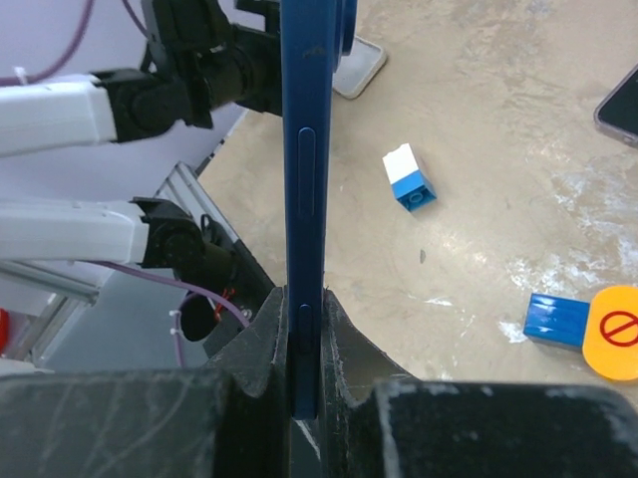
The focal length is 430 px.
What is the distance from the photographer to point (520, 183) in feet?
1.30

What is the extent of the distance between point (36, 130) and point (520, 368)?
0.45 m

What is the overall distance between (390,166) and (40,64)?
1.691 feet

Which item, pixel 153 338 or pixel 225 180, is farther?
pixel 225 180

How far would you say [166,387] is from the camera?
0.109ft

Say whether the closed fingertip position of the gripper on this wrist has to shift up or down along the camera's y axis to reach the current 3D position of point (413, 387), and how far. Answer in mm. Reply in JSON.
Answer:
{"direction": "up", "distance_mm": 17}

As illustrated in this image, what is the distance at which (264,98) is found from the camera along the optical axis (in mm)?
534

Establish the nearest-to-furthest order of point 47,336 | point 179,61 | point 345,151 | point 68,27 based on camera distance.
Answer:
point 179,61
point 345,151
point 68,27
point 47,336

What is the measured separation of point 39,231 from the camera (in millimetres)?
400

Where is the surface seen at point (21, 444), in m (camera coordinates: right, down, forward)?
(-0.021, 0.015, 0.030)

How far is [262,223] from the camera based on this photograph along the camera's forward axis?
1.937ft

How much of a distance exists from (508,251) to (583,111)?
0.466 feet

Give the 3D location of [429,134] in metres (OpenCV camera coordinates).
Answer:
(0.120, -0.114, 0.478)

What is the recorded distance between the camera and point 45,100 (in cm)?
36.0

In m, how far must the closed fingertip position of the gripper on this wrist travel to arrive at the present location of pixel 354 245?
0.34

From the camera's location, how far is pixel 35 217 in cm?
39.5

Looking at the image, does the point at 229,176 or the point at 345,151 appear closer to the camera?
the point at 345,151

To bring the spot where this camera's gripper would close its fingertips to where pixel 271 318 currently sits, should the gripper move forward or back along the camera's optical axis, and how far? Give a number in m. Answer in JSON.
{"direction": "back", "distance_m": 0.037}

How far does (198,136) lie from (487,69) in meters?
0.50

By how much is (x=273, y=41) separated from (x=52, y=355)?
0.71 meters

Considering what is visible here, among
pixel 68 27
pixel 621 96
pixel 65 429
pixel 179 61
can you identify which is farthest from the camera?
pixel 68 27

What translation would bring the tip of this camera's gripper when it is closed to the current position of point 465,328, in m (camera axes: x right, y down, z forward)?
(0.132, 0.049, 0.229)

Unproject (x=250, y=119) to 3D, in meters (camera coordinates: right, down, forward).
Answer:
(-0.112, -0.196, 0.707)

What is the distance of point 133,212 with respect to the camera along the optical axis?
456 mm

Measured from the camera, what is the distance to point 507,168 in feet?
1.34

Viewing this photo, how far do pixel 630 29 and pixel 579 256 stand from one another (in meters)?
0.22

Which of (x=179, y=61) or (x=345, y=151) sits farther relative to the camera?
(x=345, y=151)
